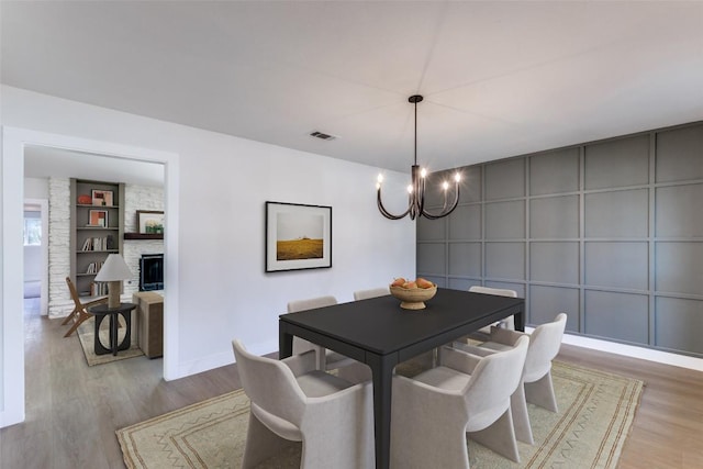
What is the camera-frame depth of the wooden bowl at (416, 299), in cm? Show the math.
Opposite edges: (389, 290), (437, 290)
Physical size across the line of sight: about 35.2 cm
Apparent size = 437 - 389 = 48 px
Focal length: about 320 px
Depth = focal length * physical size / apparent size = 320 * 35.2 / 48 = 234.7 cm
